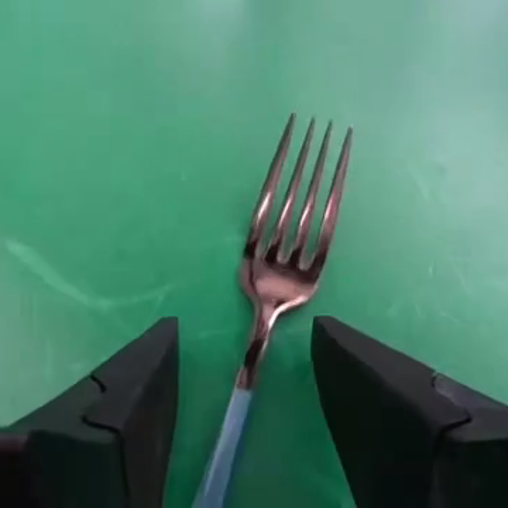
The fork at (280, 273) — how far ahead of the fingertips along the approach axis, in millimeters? About 12 mm.
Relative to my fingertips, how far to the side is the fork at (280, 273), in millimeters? Right 9 mm.
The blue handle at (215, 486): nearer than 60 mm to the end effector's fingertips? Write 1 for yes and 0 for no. 1
